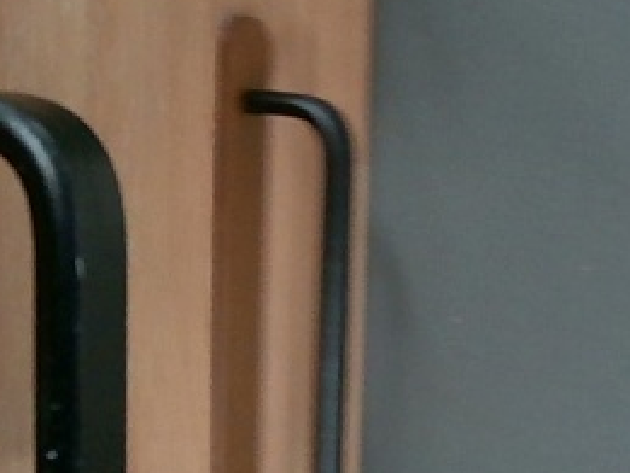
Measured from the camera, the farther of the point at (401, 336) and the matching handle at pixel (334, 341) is the point at (401, 336).
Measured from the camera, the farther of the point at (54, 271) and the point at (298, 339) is the point at (298, 339).
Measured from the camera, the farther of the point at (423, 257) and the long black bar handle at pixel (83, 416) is the point at (423, 257).
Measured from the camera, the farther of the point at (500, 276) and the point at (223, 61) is the point at (500, 276).
